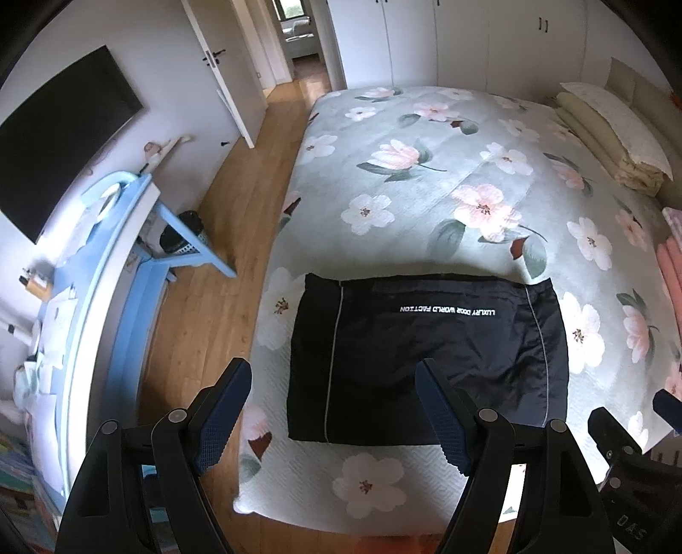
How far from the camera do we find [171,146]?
48.53 inches

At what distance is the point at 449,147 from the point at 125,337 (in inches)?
66.98

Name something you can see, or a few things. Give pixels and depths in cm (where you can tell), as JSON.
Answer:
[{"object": "black bin", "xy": [180, 242]}, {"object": "TV", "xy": [50, 136]}, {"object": "floral bed", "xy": [426, 169], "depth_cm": 71.1}, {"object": "black garment", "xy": [425, 352]}, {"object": "blue desk", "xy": [97, 298]}]

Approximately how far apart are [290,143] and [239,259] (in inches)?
45.25

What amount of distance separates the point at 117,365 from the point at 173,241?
0.737 m

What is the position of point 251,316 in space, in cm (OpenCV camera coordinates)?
(-41.1, 12.9, 122.5)

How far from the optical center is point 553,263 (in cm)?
50.8

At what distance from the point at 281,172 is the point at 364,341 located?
5.365 feet

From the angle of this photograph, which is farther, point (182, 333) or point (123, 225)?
point (182, 333)

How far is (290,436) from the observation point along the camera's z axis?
413mm

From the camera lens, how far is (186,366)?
115.6 cm

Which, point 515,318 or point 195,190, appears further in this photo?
point 195,190

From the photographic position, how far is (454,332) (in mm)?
401

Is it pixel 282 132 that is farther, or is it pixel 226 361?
pixel 282 132

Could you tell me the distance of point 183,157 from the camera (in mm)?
1457

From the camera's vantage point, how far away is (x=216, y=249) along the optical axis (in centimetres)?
147.7

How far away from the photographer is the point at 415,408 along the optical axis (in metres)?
0.374

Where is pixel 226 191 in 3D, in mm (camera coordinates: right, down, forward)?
(-820, -728, 1739)
